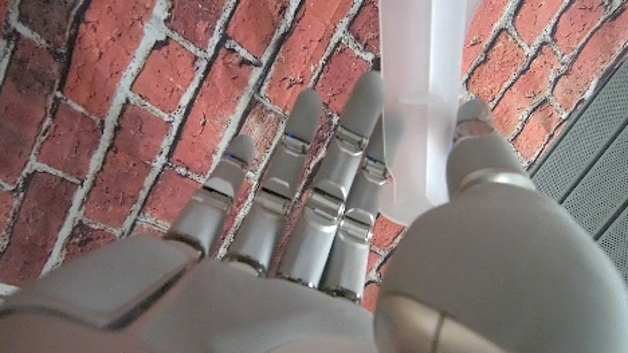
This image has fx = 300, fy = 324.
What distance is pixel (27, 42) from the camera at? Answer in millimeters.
410
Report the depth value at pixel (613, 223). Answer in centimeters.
93.4
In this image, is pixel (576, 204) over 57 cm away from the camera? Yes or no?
Yes
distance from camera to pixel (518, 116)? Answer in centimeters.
50.4
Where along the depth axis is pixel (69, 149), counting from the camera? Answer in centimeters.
44.4
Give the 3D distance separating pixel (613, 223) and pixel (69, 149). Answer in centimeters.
145.2
